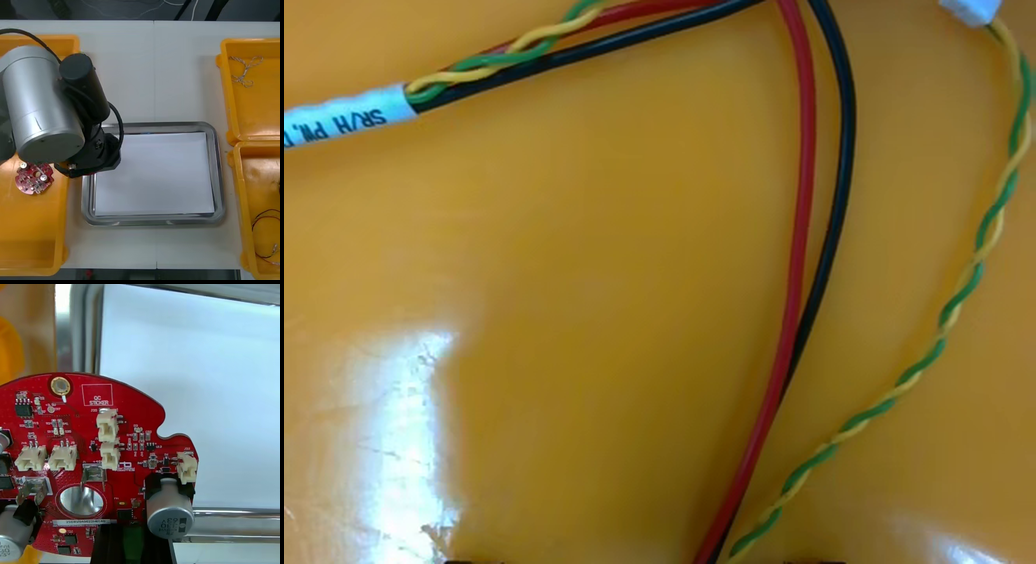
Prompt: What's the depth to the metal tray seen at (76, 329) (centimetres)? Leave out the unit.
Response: 14.6

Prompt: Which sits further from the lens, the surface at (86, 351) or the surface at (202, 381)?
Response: surface at (202, 381)

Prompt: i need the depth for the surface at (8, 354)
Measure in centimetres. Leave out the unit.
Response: 16.6

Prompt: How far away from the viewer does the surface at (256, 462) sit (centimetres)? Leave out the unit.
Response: 24.4

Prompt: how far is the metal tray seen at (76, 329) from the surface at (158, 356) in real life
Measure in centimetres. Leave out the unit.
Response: 6.7

